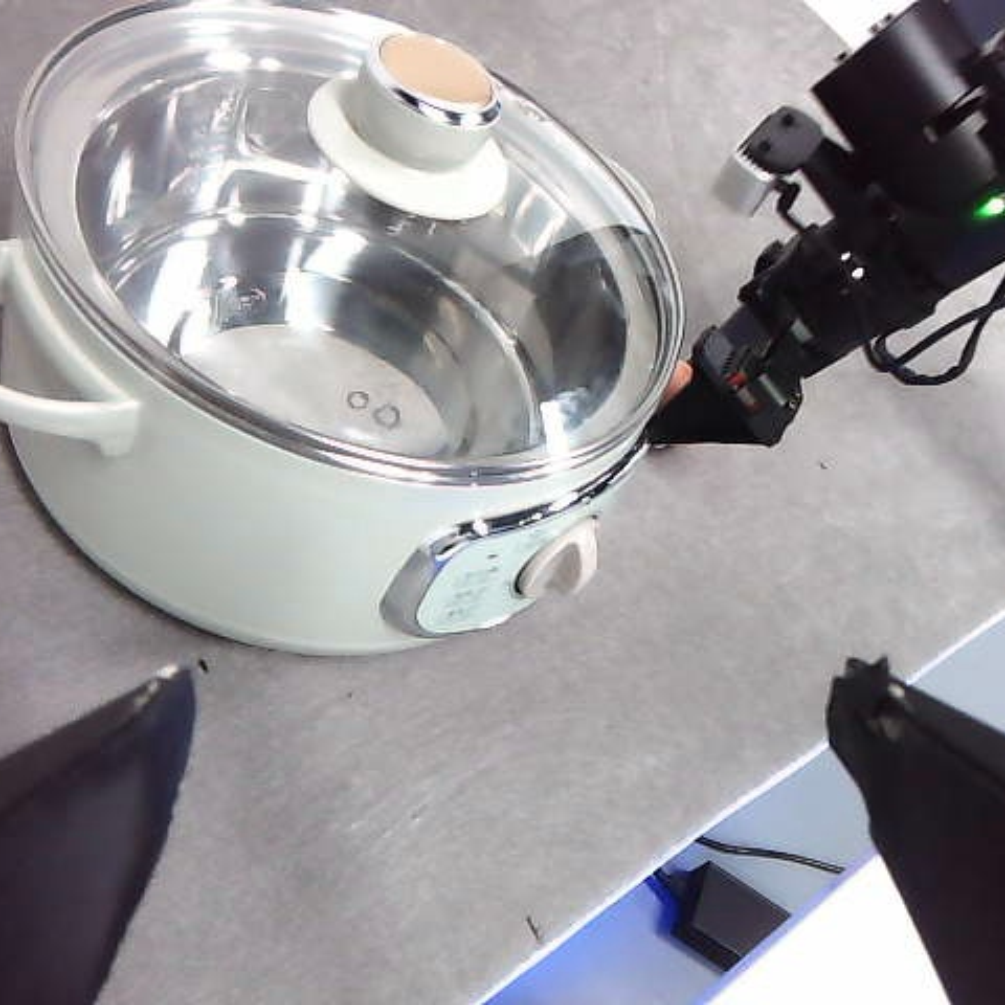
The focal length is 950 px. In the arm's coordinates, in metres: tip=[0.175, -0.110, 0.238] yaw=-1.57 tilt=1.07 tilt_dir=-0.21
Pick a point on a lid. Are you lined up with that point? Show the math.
Lid: pixel (359, 252)
Spot straight below the gripper: below the image
Gap right in the image ~ -0.015 m
Gap up in the image ~ 0.311 m
Image right, in the arm's axes = (cos(yaw), sin(yaw)) = (cos(-1.57), sin(-1.57)) = (0.001, -1.000)
Image up, in the arm's axes = (-sin(yaw), cos(yaw)) = (1.000, 0.001)
Move = gap right * image right + gap up * image up = -0.015 * (0.001, -1.000) + 0.311 * (1.000, 0.001) = (0.311, 0.015) m
New position = tip + move = (0.175, -0.110) + (0.311, 0.015) = (0.486, -0.095) m
Distance to move = sqrt(0.311**2 + 0.015**2) = 0.311 m
Lined up (within 0.02 m)? 0.311 >= 0.02, so no
